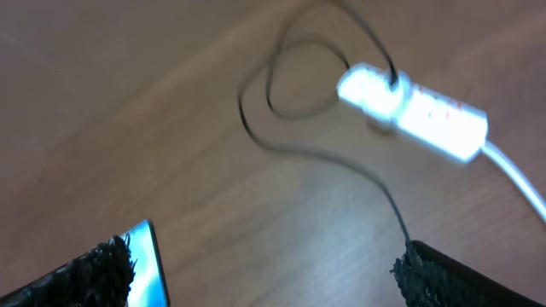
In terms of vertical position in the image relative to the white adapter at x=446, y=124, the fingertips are further down.
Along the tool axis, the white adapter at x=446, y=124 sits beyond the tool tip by 27.8 centimeters.
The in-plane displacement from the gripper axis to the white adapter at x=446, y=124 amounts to 23.2 centimeters to the right and 4.6 centimeters down.
